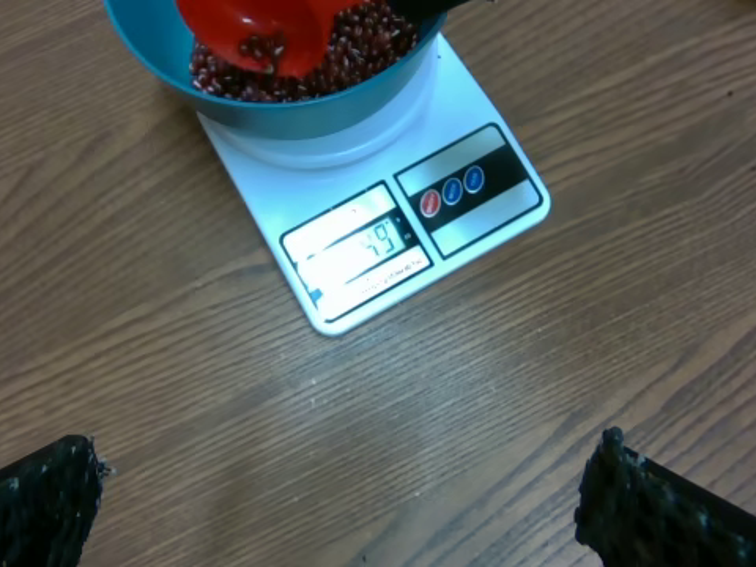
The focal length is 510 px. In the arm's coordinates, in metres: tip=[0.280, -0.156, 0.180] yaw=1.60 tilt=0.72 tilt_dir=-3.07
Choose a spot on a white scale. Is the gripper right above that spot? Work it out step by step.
White scale: pixel (383, 202)
Spot straight below the gripper: (357, 440)
Error right in the picture: about 0.015 m
Error up in the picture: about 0.127 m
Picture right, in the arm's axes = (cos(yaw), sin(yaw)) = (cos(1.60), sin(1.60)) = (-0.029, 1.000)
Picture up, in the arm's axes = (-sin(yaw), cos(yaw)) = (-1.000, -0.029)
Move = error right * picture right + error up * picture up = 0.015 * (-0.029, 1.000) + 0.127 * (-1.000, -0.029) = (-0.127, 0.011) m
Target = tip + move = (0.280, -0.156) + (-0.127, 0.011) = (0.153, -0.145) m
Length of the move = sqrt((-0.127)^2 + 0.011^2) = 0.127 m
Lined up (within 0.02 m)? 0.127 >= 0.02, so no
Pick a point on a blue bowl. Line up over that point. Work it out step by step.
Blue bowl: pixel (151, 29)
Spot straight below the gripper: (357, 440)
Error right in the picture: about -0.101 m
Error up in the picture: about 0.197 m
Picture right, in the arm's axes = (cos(yaw), sin(yaw)) = (cos(1.60), sin(1.60)) = (-0.029, 1.000)
Picture up, in the arm's axes = (-sin(yaw), cos(yaw)) = (-1.000, -0.029)
Move = error right * picture right + error up * picture up = -0.101 * (-0.029, 1.000) + 0.197 * (-1.000, -0.029) = (-0.194, -0.107) m
Target = tip + move = (0.280, -0.156) + (-0.194, -0.107) = (0.086, -0.263) m
Length of the move = sqrt((-0.194)^2 + (-0.107)^2) = 0.222 m
Lined up to begin with (within 0.02 m)? 0.222 >= 0.02, so no
